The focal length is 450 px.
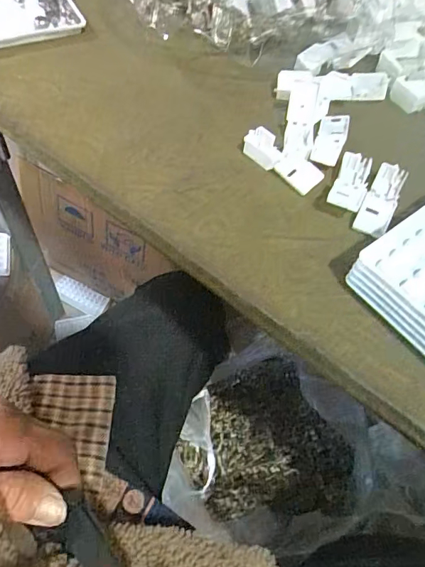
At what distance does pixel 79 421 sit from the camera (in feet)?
1.131

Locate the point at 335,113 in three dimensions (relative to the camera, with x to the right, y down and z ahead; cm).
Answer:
(8.9, -12.3, 32.9)

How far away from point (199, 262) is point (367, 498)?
660 millimetres

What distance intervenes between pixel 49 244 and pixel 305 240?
75.0 cm

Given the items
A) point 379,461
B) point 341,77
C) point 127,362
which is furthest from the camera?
point 379,461

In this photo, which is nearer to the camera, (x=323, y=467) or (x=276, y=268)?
(x=276, y=268)

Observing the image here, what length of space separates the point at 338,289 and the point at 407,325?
0.041 metres

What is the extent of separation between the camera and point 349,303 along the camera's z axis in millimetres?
250

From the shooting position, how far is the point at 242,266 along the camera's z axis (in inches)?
10.27

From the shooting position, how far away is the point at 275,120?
338 mm

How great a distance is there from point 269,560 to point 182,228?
0.838 ft

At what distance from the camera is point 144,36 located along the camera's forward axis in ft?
1.237

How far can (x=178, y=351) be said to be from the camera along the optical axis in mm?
433

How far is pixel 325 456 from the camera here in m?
0.786

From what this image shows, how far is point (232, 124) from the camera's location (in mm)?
330

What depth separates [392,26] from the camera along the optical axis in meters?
0.351

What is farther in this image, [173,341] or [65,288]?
[65,288]

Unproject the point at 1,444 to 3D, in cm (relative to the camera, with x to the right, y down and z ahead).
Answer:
(-10.7, 8.2, 23.1)

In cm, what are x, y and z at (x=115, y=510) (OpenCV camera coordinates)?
(-7.0, 16.3, 32.6)

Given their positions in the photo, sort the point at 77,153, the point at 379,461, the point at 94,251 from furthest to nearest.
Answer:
the point at 94,251 > the point at 379,461 > the point at 77,153

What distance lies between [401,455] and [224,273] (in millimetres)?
598

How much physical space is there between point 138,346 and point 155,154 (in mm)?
199
